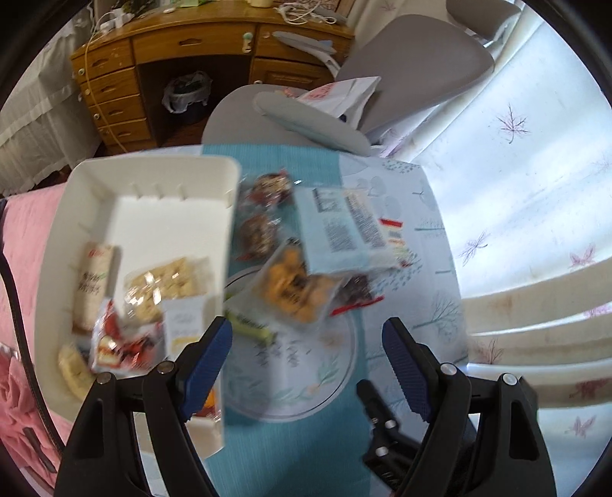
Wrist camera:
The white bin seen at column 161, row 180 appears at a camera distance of 9.9in.
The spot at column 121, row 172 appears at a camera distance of 8.7in.
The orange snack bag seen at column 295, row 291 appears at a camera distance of 9.7in.
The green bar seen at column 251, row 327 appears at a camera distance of 10.0in.
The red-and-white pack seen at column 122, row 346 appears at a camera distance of 7.0in.
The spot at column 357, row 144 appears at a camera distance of 15.2in.
